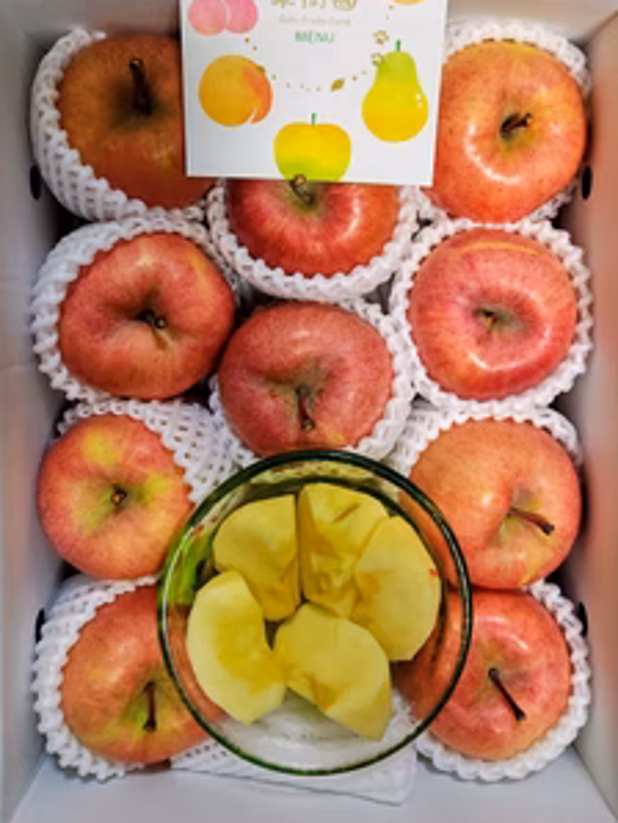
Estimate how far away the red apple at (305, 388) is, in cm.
34.6
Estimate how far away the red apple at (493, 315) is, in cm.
34.6
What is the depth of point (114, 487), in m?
0.310
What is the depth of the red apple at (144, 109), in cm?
34.0
